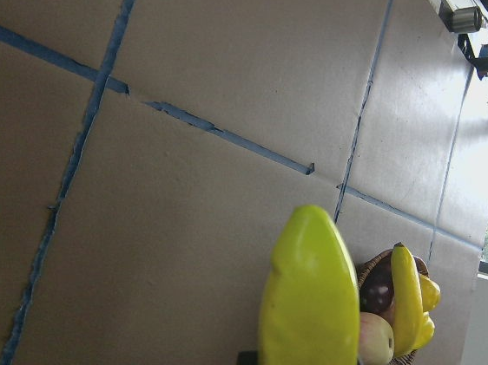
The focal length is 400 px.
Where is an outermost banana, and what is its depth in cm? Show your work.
Location: (407, 315)
Opposite edges: (395, 300), (421, 299)
Size in the image = sqrt((421 - 395)^2 + (300 - 299)^2) = 26 px
Actual size: about 4.0 cm
Depth = focal length * actual size / size in the image = 400 * 4.0 / 26 = 61.5 cm
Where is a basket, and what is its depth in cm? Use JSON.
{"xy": [363, 270], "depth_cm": 62.9}
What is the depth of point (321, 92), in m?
0.558
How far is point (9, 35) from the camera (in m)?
0.287
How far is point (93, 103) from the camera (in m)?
0.335
